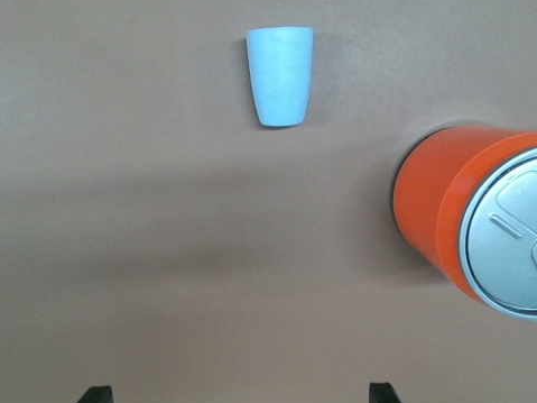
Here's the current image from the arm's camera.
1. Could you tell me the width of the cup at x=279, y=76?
6.9 cm
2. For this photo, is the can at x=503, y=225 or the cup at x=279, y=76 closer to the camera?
the can
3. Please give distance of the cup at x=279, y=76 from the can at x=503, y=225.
27.5 cm
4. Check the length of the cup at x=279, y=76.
11.0 cm
